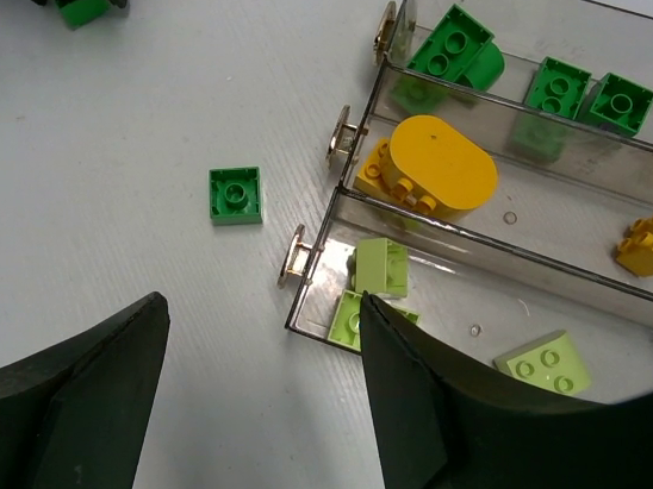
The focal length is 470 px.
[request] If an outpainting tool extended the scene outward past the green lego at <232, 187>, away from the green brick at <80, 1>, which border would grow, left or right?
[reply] right
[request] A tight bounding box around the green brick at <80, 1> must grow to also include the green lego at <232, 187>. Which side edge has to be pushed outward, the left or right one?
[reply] right
